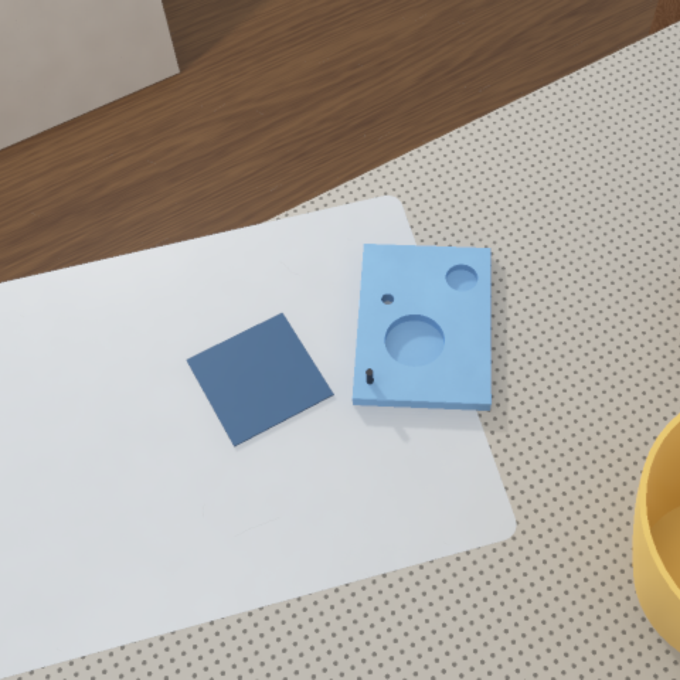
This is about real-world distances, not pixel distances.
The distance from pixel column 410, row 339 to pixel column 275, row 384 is 128 mm.
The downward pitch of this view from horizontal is 60 deg.
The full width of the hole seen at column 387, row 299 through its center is 12 mm.
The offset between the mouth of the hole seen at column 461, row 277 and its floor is 9 mm.
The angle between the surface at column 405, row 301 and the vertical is 90 deg.
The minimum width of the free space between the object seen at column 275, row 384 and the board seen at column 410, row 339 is 17 mm.
